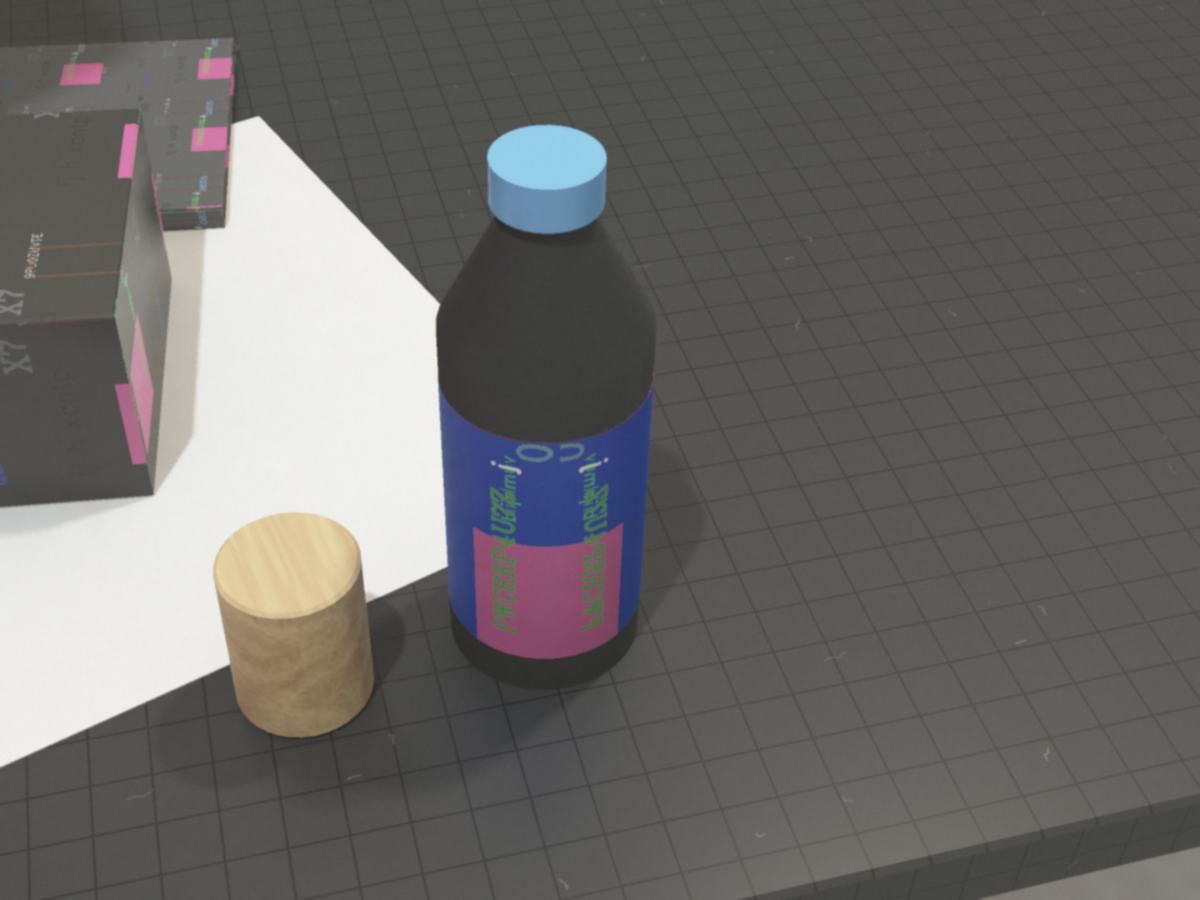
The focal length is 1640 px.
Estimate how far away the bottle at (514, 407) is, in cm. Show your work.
Actual size ≈ 5.9 cm
Edge pixels: (439, 407), (651, 407)
Apparent size = 651 − 439 = 212 px
Depth = focal length × actual size / apparent size = 1640 × 5.9 / 212 = 45.6 cm
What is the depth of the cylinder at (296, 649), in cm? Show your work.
Actual size ≈ 6.7 cm
Edge pixels: (281, 513), (306, 736)
Apparent size = √((306 − 281)² + (736 − 513)²) = 224 px
Depth = focal length × actual size / apparent size = 1640 × 6.7 / 224 = 49.1 cm
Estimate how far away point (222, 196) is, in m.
0.684
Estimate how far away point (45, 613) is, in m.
0.525
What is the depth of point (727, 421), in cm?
60.4
